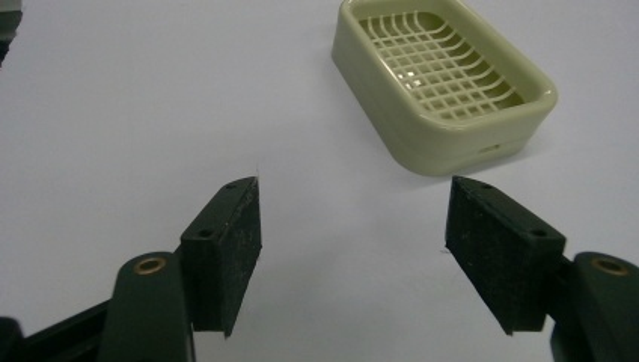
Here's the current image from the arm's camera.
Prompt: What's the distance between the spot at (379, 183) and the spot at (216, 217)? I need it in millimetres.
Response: 102mm

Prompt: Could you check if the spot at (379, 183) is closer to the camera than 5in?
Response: No

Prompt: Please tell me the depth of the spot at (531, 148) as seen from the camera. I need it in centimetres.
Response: 18.5cm

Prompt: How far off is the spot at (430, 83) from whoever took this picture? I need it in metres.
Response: 0.185m

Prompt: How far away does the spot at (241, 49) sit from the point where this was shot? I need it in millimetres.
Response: 217mm

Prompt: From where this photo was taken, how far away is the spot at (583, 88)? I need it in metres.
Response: 0.221m

